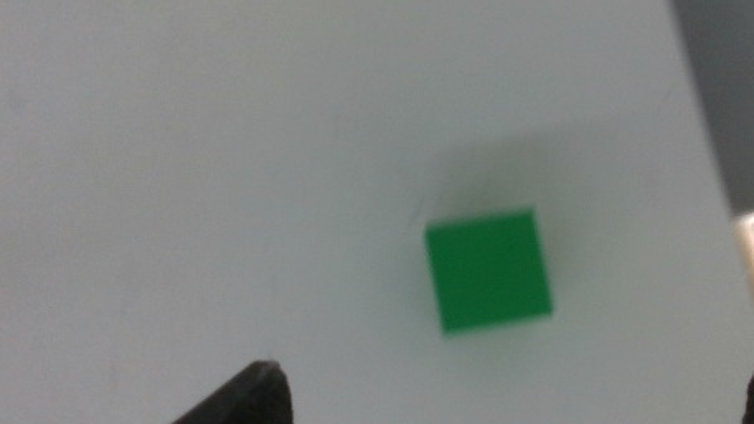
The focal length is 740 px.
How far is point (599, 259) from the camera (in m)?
0.372
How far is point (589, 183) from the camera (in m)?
0.378
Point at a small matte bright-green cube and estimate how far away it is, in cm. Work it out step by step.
Position in the image: (485, 256)
Endpoints: (432, 280), (541, 259)
Apparent span = sqrt((541 - 432)^2 + (280 - 259)^2) = 111 px
True span ≈ 4.7 cm
Distance = focal length * true span / apparent span = 740 * 4.7 / 111 = 31.3 cm
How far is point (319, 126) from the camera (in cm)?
37.5
